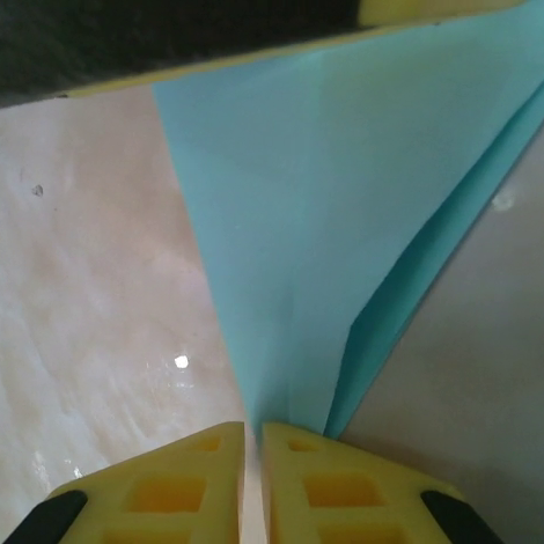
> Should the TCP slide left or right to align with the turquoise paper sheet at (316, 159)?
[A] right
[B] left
A
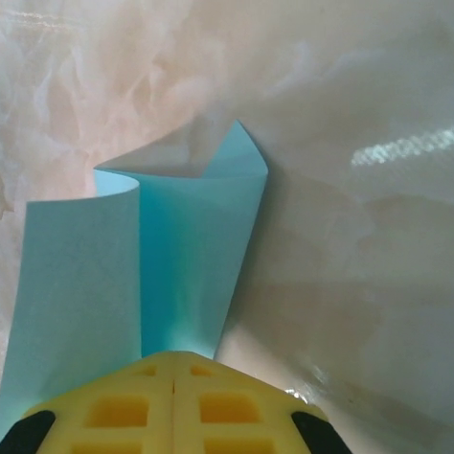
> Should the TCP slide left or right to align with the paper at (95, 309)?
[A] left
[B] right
A
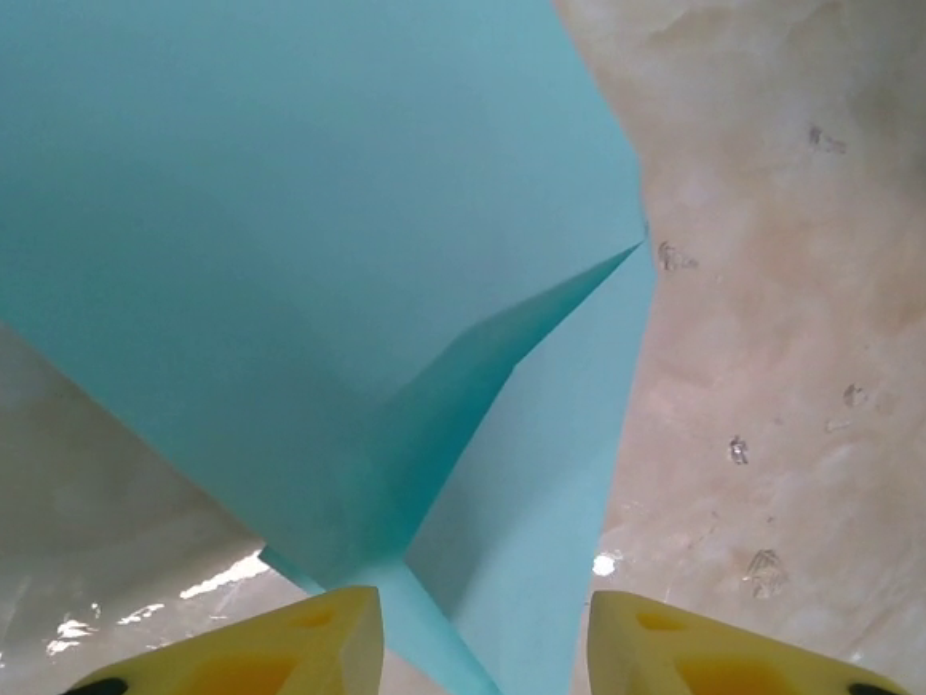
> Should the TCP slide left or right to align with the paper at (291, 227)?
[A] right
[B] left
B
